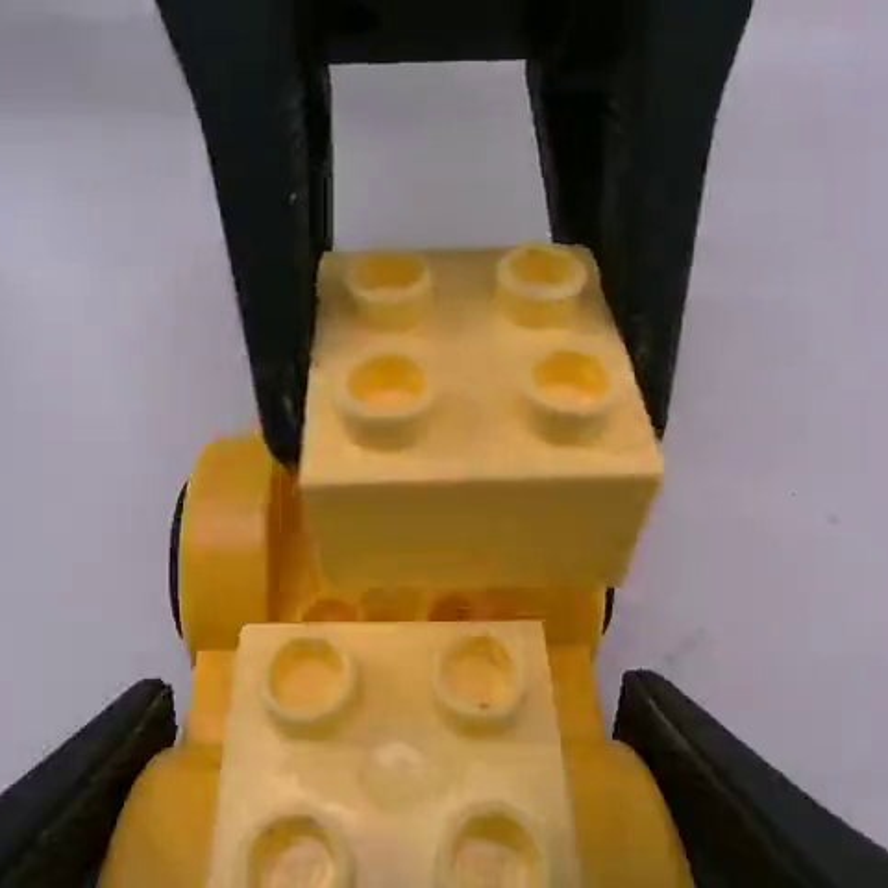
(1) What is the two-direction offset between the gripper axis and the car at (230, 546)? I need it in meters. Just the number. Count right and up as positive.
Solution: -0.022, 0.023
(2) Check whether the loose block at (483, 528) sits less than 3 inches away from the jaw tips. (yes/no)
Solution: Yes
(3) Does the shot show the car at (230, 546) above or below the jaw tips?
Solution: Above
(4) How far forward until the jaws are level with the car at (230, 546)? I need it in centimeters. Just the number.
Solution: 0.6
